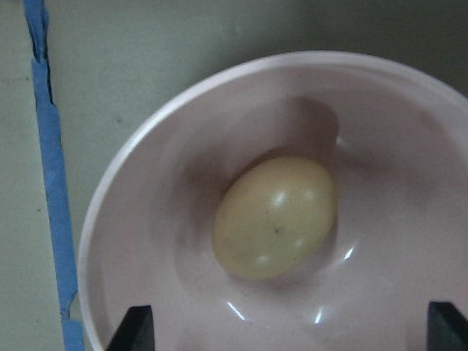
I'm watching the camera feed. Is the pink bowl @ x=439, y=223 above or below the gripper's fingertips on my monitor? The pink bowl @ x=439, y=223 appears above the gripper's fingertips in the image.
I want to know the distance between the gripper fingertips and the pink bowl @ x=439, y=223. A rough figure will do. Measured from the fingertips, the pink bowl is 0.07 meters away.
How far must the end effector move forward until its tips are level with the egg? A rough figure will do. The remaining forward travel before the fingers are even with the egg is 0.02 meters.
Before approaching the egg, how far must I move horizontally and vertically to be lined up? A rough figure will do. Lining the jaws up with the egg requires a translation of 0.00 meters left and 0.03 meters up.
